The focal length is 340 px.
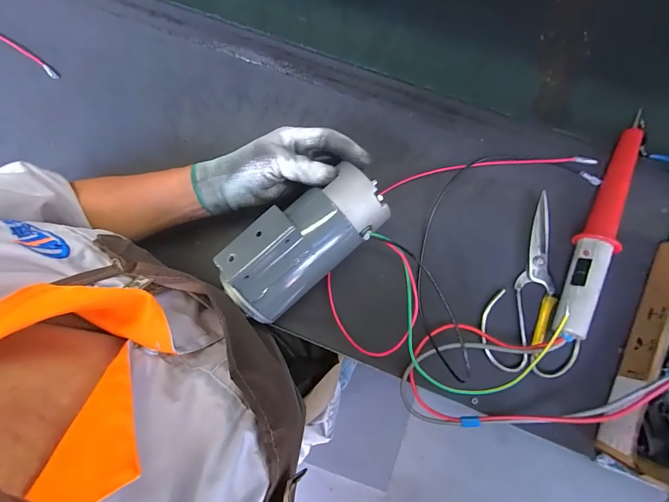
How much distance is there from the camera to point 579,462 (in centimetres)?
92.3

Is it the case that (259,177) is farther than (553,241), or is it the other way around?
(553,241)

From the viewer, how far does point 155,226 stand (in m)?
0.365

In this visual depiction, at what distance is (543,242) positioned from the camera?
396mm

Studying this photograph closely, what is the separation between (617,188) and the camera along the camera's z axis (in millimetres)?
386

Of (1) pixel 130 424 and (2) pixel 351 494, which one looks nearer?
(1) pixel 130 424

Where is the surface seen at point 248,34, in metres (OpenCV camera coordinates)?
(-0.116, -0.294, 0.460)

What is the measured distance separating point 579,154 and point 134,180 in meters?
0.509

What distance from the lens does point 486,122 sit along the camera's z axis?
0.426 m

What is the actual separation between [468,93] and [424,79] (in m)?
0.059

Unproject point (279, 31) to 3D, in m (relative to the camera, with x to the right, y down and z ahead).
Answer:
(-0.075, -0.297, 0.459)

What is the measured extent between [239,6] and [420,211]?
1.233 ft

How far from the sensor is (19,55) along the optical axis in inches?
18.33

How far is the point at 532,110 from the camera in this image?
1.404ft

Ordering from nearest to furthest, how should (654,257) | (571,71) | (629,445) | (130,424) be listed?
(130,424), (629,445), (654,257), (571,71)

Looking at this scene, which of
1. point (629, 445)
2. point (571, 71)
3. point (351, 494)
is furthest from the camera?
point (351, 494)

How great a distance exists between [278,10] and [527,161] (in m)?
0.384

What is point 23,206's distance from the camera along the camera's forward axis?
254 millimetres

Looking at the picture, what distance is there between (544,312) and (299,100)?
1.289 ft

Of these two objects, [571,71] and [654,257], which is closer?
[654,257]

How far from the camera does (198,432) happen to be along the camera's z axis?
193 millimetres

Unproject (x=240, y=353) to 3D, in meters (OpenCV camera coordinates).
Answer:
(-0.065, 0.071, 0.234)

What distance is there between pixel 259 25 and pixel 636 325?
0.588m
